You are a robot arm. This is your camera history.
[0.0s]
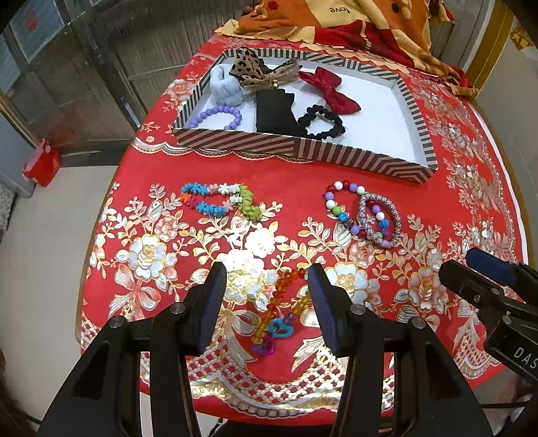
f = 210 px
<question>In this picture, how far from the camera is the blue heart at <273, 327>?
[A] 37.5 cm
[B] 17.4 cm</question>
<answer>B</answer>
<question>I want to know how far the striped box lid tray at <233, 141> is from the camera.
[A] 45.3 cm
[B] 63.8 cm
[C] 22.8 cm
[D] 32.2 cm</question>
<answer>C</answer>
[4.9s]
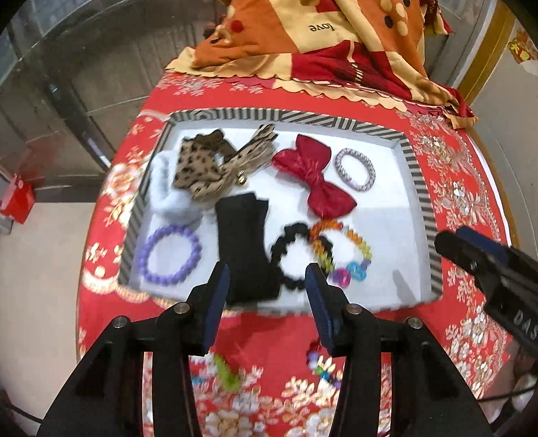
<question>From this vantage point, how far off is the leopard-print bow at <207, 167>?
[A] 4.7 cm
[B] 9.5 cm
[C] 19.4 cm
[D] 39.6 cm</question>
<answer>C</answer>
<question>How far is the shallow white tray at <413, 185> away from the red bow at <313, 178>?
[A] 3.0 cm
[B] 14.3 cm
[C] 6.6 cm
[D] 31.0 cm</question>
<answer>B</answer>
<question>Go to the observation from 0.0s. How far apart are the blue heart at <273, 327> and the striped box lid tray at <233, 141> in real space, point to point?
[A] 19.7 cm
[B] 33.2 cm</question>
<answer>A</answer>
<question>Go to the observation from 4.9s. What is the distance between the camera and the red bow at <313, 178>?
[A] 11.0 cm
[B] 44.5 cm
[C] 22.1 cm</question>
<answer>C</answer>
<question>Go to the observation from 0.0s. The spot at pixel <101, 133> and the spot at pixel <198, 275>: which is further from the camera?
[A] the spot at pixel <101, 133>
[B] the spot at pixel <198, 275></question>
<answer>A</answer>
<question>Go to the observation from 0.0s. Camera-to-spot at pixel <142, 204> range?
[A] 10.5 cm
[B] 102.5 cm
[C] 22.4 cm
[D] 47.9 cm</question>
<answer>C</answer>
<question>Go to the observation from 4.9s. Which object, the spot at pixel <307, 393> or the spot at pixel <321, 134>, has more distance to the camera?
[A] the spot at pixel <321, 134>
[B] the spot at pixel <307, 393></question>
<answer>A</answer>
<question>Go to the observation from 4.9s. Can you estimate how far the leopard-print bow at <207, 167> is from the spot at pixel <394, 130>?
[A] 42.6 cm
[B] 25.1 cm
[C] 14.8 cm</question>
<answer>B</answer>
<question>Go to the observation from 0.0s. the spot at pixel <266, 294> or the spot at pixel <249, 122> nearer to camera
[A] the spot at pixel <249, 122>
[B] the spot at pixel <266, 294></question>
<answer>B</answer>
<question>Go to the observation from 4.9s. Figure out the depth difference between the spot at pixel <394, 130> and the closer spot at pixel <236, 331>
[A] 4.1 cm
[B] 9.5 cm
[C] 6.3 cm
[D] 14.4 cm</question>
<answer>C</answer>
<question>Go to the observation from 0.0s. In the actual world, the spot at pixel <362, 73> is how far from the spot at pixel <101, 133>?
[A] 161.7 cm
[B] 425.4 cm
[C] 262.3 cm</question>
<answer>A</answer>
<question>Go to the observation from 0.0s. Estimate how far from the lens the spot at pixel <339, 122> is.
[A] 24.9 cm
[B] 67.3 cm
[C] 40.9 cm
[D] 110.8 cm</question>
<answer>A</answer>
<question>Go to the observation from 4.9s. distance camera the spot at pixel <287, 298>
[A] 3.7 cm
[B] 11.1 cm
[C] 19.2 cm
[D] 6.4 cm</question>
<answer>C</answer>
